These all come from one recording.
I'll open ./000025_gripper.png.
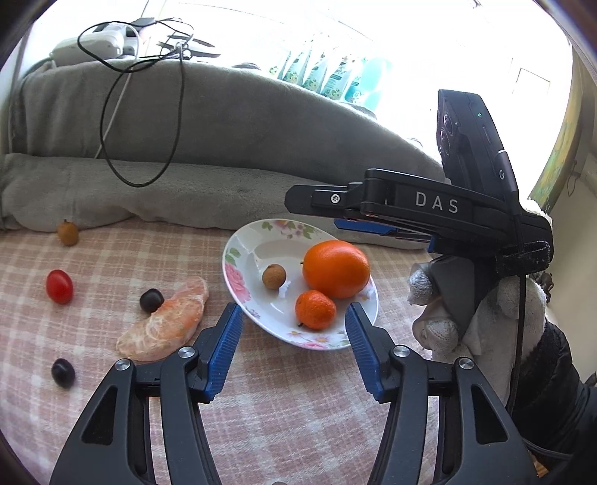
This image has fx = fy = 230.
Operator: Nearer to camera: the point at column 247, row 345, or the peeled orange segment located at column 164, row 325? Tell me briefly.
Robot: It's the peeled orange segment located at column 164, row 325.
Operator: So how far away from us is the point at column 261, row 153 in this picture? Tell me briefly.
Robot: Maybe 0.286 m.
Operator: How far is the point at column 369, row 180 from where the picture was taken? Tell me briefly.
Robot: Close to 0.088 m.
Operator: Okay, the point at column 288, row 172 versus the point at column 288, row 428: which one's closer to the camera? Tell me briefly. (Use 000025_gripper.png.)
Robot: The nearer one is the point at column 288, row 428.
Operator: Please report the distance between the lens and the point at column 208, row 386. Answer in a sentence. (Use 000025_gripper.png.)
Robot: The camera is 0.064 m from the point at column 208, row 386.
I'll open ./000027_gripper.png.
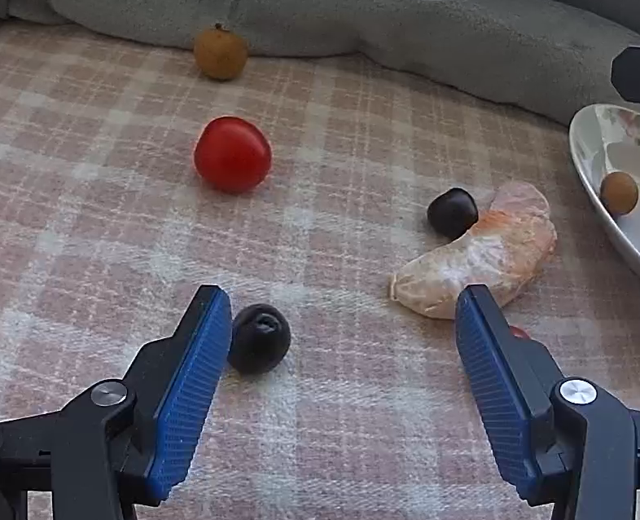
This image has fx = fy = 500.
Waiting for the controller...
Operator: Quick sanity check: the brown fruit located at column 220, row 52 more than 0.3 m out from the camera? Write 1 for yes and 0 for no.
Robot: 0
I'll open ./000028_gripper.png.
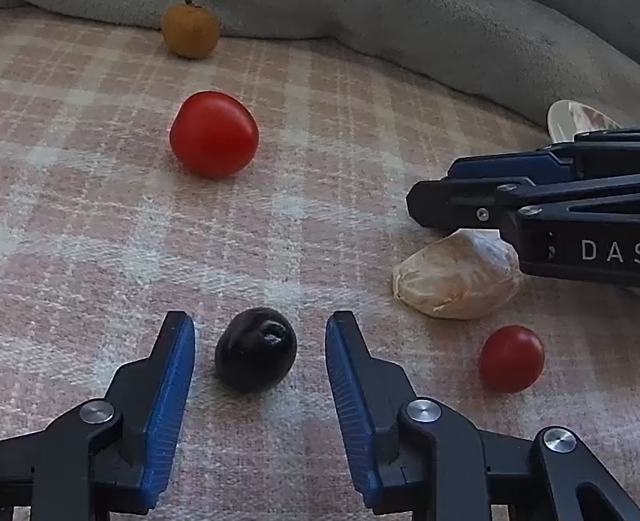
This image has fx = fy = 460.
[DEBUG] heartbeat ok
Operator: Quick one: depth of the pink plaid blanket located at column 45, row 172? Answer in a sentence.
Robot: The camera is 0.143 m from the pink plaid blanket located at column 45, row 172.
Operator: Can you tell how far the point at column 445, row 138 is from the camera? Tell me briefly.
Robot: 0.246 m or so.
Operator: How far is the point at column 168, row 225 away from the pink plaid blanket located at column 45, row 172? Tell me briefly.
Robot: It comes to 0.051 m.
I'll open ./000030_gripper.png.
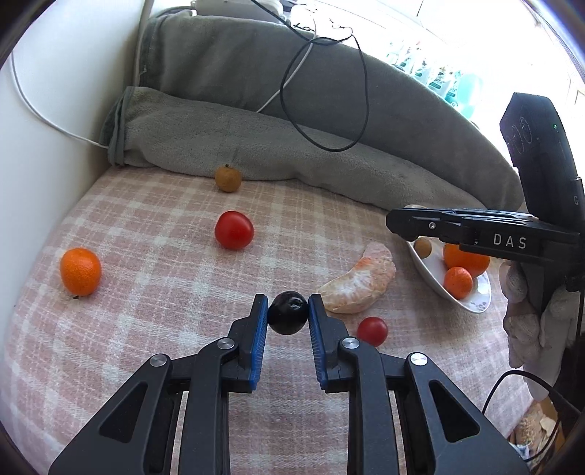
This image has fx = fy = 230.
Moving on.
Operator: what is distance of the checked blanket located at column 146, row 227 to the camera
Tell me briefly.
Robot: Close to 0.175 m.
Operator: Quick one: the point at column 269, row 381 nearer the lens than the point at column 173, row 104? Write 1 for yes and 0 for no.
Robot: 1
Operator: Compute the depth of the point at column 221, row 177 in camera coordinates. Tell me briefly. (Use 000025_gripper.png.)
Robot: About 0.259 m.
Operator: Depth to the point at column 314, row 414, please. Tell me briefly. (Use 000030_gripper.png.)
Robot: Close to 0.113 m.
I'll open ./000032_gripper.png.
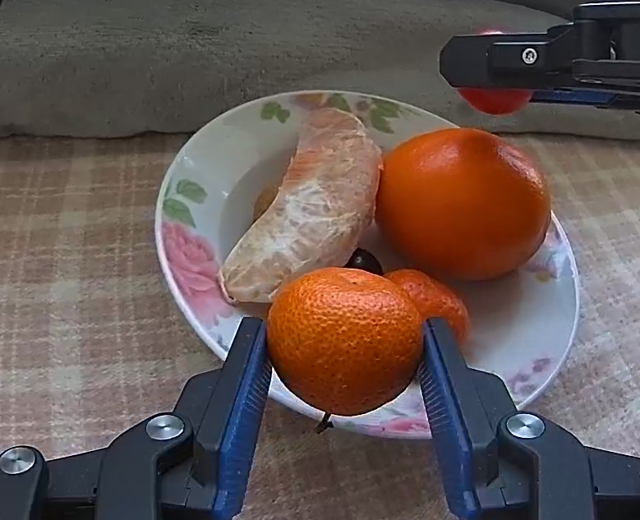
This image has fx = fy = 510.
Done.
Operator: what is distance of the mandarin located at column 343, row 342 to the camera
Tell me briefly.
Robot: It's roughly 0.104 m from the lens.
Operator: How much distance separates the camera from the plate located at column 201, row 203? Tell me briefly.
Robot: The depth is 0.197 m.
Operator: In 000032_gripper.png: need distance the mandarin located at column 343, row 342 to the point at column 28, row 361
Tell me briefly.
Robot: Straight line: 0.131 m.
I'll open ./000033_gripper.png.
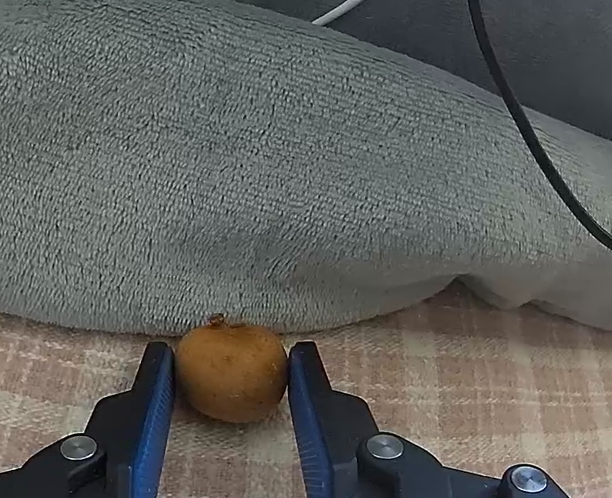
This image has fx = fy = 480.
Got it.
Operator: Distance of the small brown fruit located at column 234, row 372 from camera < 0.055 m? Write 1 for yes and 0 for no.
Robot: 0
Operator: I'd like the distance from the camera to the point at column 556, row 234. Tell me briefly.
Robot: 0.138 m or so.
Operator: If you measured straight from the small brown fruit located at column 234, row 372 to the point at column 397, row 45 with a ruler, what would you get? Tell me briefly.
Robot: Approximately 0.109 m.
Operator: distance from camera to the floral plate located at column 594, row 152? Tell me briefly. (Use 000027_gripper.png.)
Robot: Roughly 0.275 m from the viewpoint.
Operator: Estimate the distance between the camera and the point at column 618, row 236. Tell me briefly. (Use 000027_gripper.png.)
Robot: Roughly 0.213 m.
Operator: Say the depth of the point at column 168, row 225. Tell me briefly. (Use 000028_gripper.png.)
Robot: About 0.151 m from the camera.
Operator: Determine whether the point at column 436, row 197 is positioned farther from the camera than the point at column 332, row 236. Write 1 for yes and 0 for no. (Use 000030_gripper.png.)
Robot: 1
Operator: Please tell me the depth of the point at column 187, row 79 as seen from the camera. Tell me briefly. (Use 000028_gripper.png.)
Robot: It's 0.197 m away.
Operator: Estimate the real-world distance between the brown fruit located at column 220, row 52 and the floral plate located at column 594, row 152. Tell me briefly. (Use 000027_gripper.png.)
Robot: About 0.232 m.
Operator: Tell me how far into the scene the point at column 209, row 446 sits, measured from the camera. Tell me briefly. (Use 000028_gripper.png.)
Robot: I'd estimate 0.116 m.
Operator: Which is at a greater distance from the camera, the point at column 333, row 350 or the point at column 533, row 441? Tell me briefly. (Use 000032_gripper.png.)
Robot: I'd go with the point at column 333, row 350.
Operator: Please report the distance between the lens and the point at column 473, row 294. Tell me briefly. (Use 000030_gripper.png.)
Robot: Estimated at 0.218 m.
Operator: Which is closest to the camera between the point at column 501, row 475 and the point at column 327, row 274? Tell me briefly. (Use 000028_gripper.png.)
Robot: The nearer one is the point at column 501, row 475.
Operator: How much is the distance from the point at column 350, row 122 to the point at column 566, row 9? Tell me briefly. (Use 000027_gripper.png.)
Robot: Straight line: 0.181 m.
